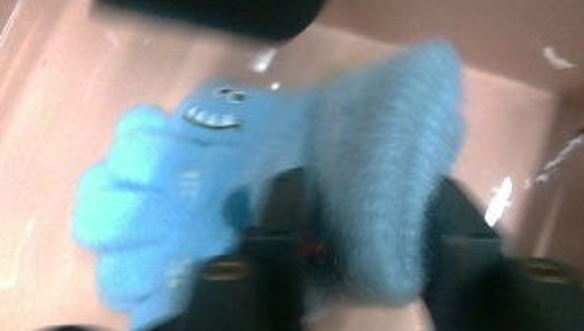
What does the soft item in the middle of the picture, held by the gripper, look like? A fuzzy blue glove
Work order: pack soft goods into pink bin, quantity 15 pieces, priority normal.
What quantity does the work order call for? 15 pieces
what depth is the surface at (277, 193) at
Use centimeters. ~9.2 cm
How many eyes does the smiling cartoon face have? Two
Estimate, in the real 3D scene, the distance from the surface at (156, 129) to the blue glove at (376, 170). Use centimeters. ~8.6 cm
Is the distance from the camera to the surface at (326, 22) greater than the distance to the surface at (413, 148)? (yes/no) Yes
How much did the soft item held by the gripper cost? Can't tell from the photo
